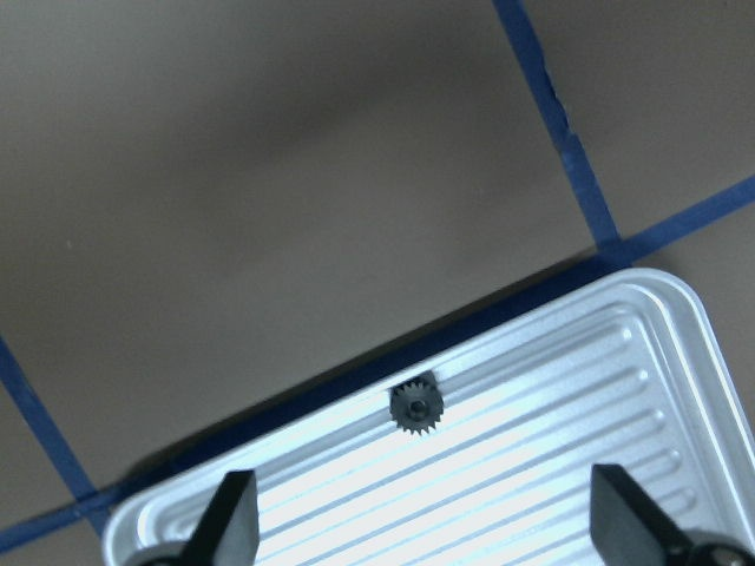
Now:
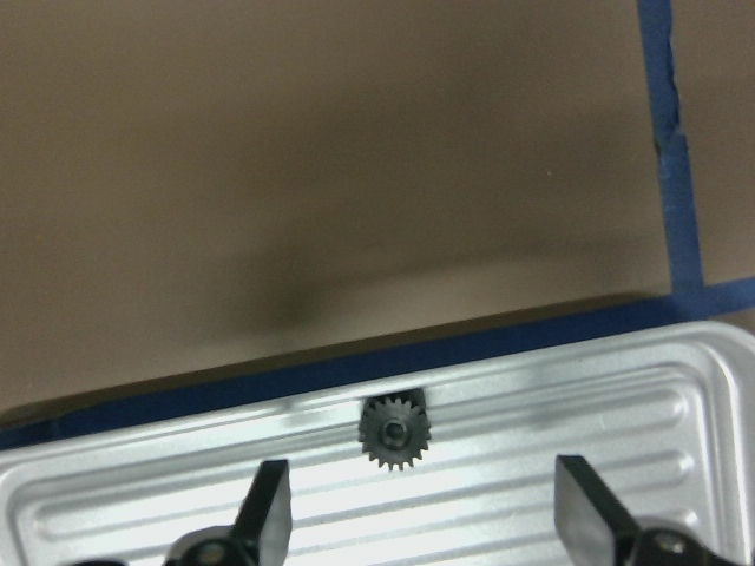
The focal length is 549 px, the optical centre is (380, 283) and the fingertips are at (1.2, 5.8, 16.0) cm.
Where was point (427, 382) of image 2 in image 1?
[433, 365]
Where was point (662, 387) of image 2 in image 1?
[609, 323]
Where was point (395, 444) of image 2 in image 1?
[419, 416]
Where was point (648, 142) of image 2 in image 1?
[549, 147]
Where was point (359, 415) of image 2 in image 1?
[389, 402]
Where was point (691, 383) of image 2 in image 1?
[631, 315]
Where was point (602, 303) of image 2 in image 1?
[548, 274]
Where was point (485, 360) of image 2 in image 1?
[471, 338]
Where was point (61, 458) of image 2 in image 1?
[184, 485]
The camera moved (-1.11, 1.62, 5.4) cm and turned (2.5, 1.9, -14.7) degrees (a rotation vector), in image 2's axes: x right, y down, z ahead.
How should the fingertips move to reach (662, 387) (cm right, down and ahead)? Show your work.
Match in image 1: (609, 323)
Lens distortion: small
Corrected for the turn = (609, 323) rotated by (-2.5, -1.9, 14.7) degrees = (569, 401)
Disparity in x = 569 - 662 = -93 px
Pixels from centre = 569 - 380 = 189 px
Depth = (focal length * move right - pixels from centre * move ahead) / disparity = (549 * (-1.11) - 189 * 5.4) / (-93) = (-609.39 - 1020.6) / (-93) = -1629.99 / (-93) = 17.5 cm
Right of the camera = (x - centre x) * depth / focal length = (662 - 380) * 17.5 / 549 = 9.0 cm
Down from the camera = (y - centre y) * depth / focal length = (387 - 283) * 17.5 / 549 = 3.3 cm
From the fingertips = (right, down, depth) - fingertips = (9.0, 3.3, 17.5) - (1.2, 5.8, 16.0) = (7.8, -2.5, 1.5) cm
Between the fingers? no
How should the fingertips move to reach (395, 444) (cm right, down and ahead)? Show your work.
Match in image 1: (419, 416)
Lens distortion: small
Corrected for the turn = (419, 416) rotated by (-2.5, -1.9, 14.7) degrees = (363, 445)
Disparity in x = 363 - 395 = -32 px
Pixels from centre = 363 - 380 = -17 px
Depth = (focal length * move right - pixels from centre * move ahead) / disparity = (549 * (-1.11) - (-17) * 5.4) / (-32) = (-609.39 - (-91.8)) / (-32) = -517.59 / (-32) = 16.2 cm
Right of the camera = (x - centre x) * depth / focal length = (395 - 380) * 16.2 / 549 = 0.4 cm
Down from the camera = (y - centre y) * depth / focal length = (444 - 283) * 16.2 / 549 = 4.8 cm
From the fingertips = (right, down, depth) - fingertips = (0.4, 4.8, 16.2) - (1.2, 5.8, 16.0) = (-0.8, -1.0, 0.2) cm
Between the fingers? yes
